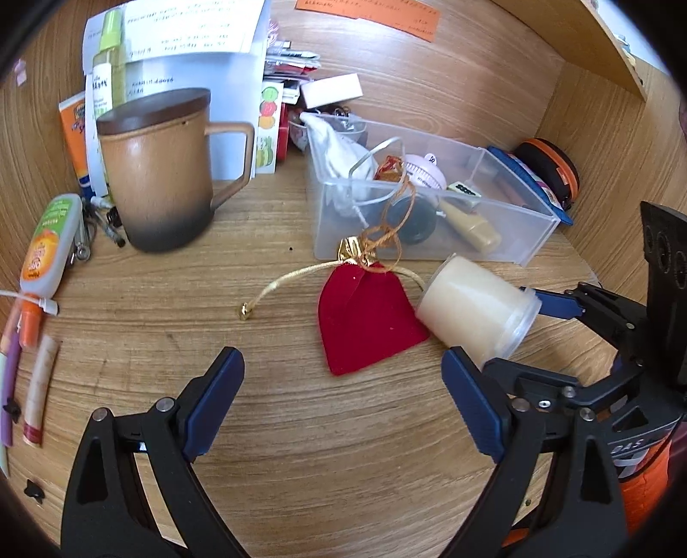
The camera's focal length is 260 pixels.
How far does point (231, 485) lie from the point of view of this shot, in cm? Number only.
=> 9.2
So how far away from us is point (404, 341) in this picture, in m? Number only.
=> 0.169
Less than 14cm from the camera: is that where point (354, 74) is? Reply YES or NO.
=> NO
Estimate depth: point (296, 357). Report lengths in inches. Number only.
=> 5.9
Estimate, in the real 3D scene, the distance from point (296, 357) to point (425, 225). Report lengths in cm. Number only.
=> 13.3
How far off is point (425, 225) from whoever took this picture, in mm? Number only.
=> 193
